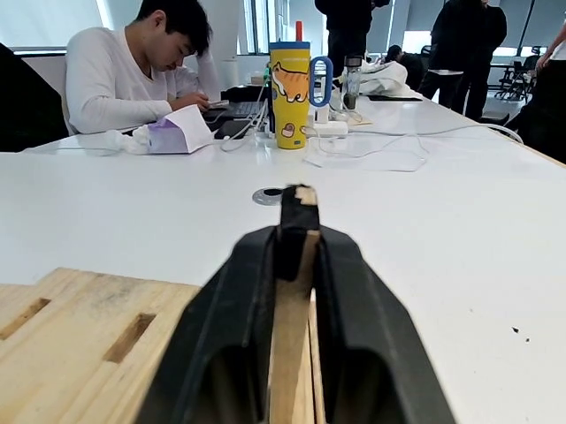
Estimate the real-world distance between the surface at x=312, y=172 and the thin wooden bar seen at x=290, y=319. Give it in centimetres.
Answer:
33.4 cm
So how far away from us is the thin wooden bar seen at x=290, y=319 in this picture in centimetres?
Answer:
9.5 cm
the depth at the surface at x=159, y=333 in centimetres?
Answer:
15.4 cm
